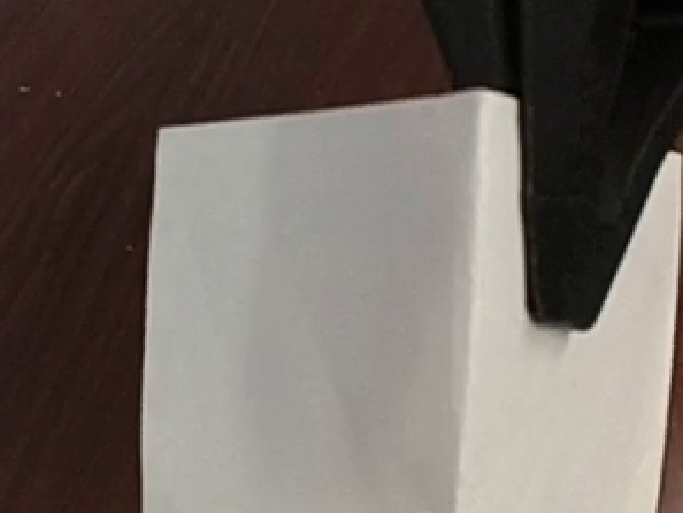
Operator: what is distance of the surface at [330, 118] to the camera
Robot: Approximately 11.0 centimetres.
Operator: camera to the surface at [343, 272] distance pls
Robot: It's 10.9 centimetres away.
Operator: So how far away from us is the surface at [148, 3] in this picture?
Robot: 63.8 centimetres.
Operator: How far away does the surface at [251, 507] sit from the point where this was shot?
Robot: I'd estimate 12.2 centimetres.
